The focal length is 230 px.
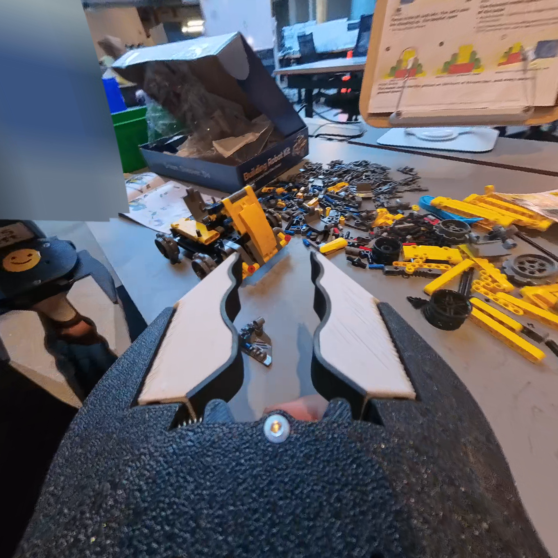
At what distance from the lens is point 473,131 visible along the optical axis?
0.537 m

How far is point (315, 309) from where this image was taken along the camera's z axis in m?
0.116

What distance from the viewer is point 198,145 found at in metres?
0.466

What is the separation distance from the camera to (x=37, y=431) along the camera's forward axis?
0.210 m

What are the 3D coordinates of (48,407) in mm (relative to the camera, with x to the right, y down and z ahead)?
(-227, 127, 231)

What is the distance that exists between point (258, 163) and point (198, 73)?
0.673 feet

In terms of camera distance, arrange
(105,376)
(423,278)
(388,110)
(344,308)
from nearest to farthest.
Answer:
1. (105,376)
2. (344,308)
3. (423,278)
4. (388,110)

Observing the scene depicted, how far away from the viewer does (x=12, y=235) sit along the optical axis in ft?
0.661

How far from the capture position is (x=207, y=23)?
234.3 cm

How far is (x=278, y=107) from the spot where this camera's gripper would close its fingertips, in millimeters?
400

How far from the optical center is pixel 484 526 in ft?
0.129

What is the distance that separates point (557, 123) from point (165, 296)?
3.083 meters

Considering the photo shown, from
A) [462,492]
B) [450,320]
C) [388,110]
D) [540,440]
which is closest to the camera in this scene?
[462,492]

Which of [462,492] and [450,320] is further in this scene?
[450,320]

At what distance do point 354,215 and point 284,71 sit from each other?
2.397 metres

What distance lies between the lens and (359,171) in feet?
1.401

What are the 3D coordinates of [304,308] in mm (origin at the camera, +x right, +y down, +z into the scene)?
(26, 29, 236)

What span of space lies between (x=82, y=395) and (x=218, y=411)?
0.624 feet

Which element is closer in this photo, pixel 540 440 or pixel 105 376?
pixel 105 376

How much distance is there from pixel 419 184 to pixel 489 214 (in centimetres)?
12.2

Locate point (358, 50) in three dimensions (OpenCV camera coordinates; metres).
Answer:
(0.782, -2.256, 2.313)

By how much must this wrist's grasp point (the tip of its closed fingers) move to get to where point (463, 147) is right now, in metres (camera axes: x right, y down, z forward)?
(0.381, -0.257, 0.329)

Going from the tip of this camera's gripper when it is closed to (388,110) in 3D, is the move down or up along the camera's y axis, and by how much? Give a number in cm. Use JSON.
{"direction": "up", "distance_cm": 31.2}

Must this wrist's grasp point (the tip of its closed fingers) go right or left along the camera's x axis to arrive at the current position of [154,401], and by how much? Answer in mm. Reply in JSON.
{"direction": "left", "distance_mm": 32}

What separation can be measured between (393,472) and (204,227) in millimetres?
292

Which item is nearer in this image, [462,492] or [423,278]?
[462,492]

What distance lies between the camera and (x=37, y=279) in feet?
0.666
